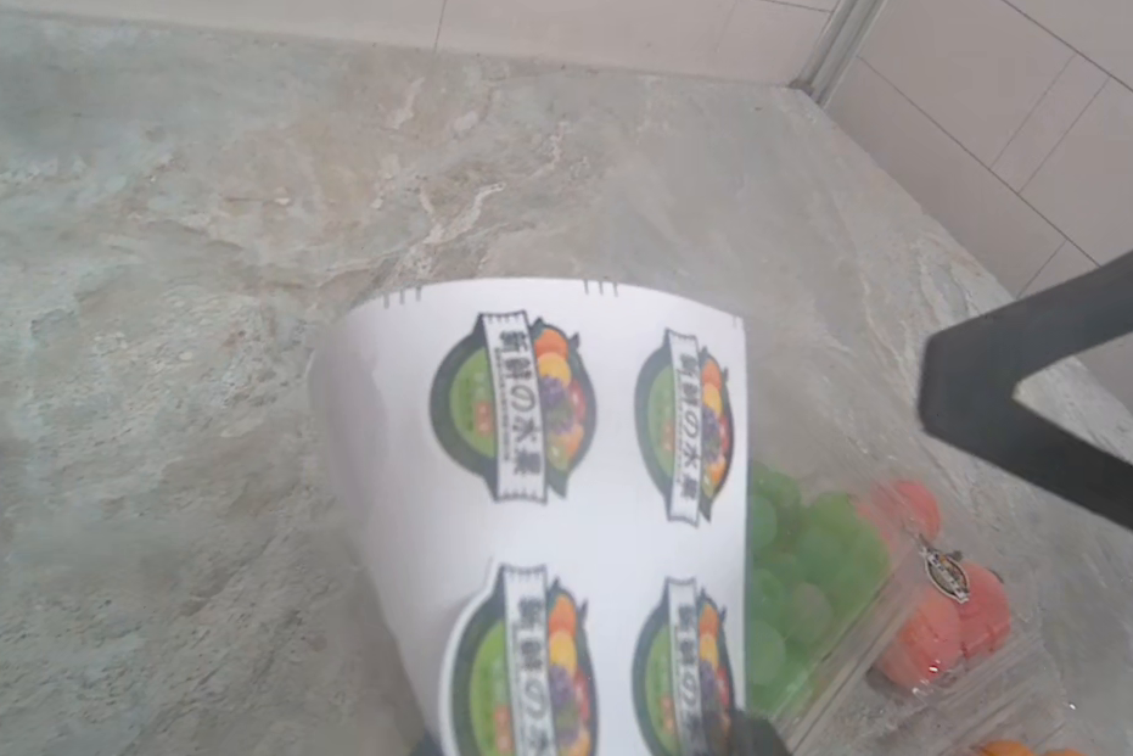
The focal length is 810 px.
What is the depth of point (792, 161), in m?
0.73
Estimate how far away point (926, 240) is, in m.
0.71
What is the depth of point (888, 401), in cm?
51.7
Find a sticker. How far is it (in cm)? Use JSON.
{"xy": [510, 407], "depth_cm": 9.1}
